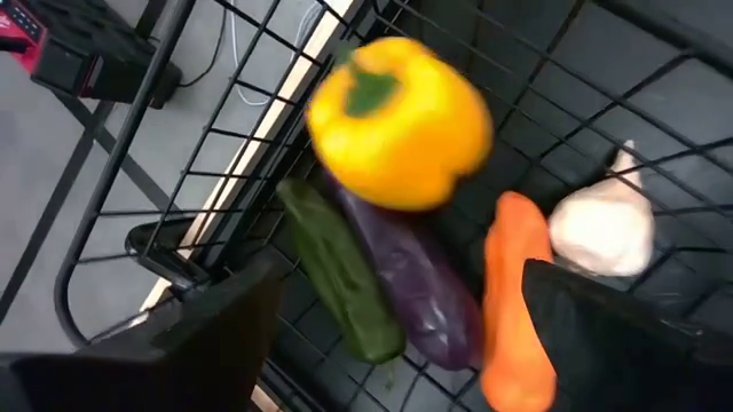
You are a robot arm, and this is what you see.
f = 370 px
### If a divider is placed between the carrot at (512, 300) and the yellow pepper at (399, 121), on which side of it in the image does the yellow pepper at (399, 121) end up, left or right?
Left

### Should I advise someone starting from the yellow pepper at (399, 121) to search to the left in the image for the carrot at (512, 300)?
No

